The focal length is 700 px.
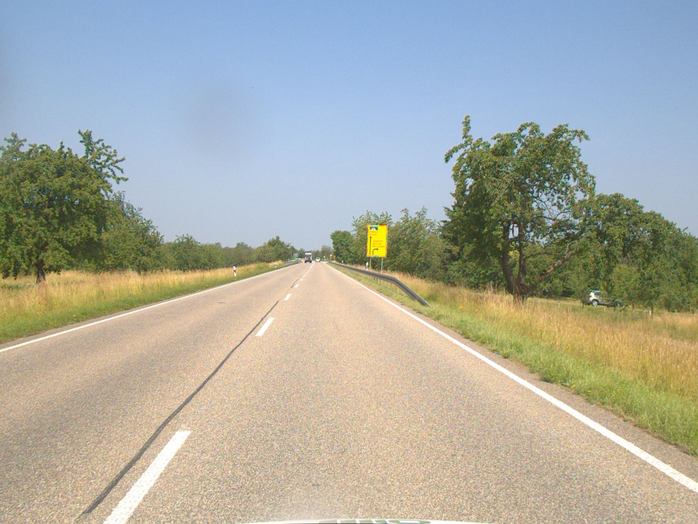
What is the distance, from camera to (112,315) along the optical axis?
1757 centimetres

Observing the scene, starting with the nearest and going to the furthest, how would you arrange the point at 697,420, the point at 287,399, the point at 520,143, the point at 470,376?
the point at 697,420
the point at 287,399
the point at 470,376
the point at 520,143

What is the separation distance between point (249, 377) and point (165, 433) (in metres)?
2.93

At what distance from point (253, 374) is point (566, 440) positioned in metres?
4.43

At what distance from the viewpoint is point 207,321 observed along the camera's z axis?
16524mm

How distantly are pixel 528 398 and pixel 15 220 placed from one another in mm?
39763

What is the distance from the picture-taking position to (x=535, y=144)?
25.2m

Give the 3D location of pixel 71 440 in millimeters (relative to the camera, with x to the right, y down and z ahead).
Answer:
(-2302, 1412, 5805)

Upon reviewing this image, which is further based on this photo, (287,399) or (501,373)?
(501,373)

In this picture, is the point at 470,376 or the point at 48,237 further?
the point at 48,237

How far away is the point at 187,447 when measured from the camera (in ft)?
18.5

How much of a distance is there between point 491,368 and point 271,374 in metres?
3.15

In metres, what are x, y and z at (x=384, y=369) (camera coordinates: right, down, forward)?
(0.49, 1.43, 9.89)

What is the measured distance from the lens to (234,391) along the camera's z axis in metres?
8.09

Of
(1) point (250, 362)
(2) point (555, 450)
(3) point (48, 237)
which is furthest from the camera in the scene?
(3) point (48, 237)

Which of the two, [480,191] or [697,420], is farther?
[480,191]

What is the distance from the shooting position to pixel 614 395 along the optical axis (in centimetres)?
784

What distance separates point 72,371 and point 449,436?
5459mm

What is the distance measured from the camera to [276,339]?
43.6 feet

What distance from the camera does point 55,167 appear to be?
51864 mm

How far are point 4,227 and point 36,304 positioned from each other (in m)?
24.2

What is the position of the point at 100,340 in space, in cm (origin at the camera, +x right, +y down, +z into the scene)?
(-444, 134, 1250)

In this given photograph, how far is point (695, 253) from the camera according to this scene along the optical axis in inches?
2862
